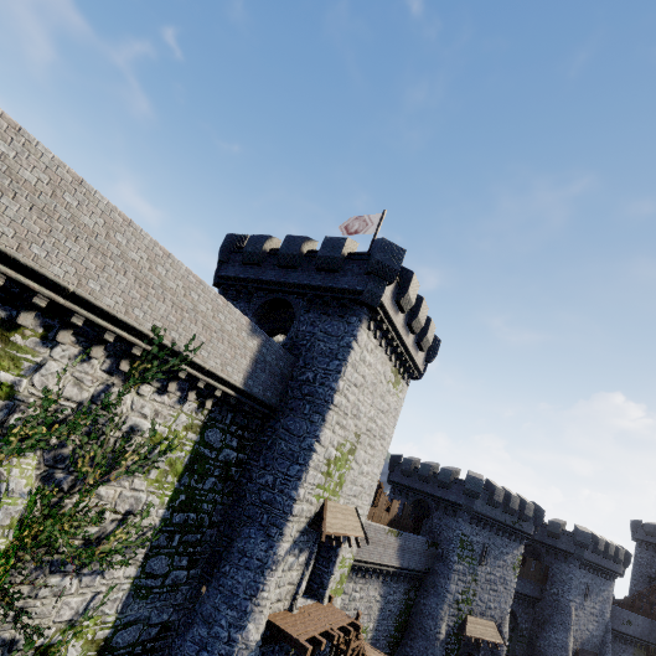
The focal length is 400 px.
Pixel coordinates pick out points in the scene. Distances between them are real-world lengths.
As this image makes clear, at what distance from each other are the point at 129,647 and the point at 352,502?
11.9 m

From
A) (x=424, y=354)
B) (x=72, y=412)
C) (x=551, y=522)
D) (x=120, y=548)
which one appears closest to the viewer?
(x=72, y=412)

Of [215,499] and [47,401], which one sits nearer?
[47,401]

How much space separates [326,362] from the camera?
18.4 meters

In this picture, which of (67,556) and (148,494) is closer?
(67,556)

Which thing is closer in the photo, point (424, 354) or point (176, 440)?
point (176, 440)

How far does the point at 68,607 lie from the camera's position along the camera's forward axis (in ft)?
36.7

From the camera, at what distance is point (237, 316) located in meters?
15.1

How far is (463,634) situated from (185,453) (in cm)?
3228

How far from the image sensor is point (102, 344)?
36.1 ft

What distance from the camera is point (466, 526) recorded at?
34.9m

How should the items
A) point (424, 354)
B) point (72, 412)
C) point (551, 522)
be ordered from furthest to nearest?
point (551, 522) > point (424, 354) > point (72, 412)

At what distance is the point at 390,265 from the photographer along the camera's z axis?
62.1 ft

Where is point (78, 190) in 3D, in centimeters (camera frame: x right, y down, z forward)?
(-615, -336, 970)

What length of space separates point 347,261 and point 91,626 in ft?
57.8

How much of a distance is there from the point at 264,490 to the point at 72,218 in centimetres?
1250

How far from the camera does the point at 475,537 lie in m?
35.3

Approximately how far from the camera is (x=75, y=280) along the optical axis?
32.3 feet

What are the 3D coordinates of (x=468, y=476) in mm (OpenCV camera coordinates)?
(12501, 13414, 35427)

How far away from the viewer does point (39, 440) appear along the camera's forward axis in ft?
32.7

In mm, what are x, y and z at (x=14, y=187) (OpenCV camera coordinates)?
(-6871, -3047, 8550)

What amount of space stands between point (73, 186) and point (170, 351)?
532cm

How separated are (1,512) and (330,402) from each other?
1181 centimetres
